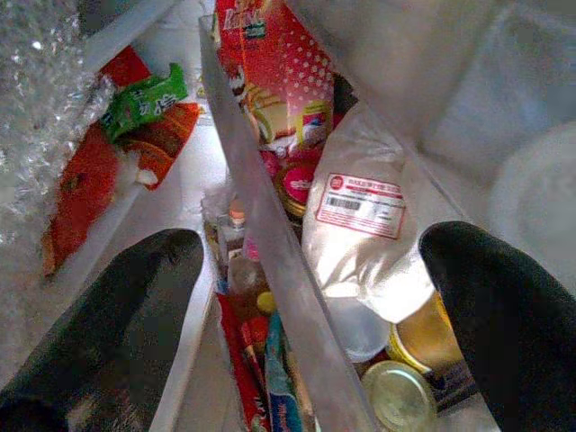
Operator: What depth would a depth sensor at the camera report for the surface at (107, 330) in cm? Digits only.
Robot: 5.9
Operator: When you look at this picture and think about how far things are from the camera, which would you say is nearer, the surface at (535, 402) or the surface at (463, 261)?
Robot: surface at (535, 402)
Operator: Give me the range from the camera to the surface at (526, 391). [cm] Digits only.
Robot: 6.3
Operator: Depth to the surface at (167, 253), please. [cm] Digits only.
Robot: 8.0
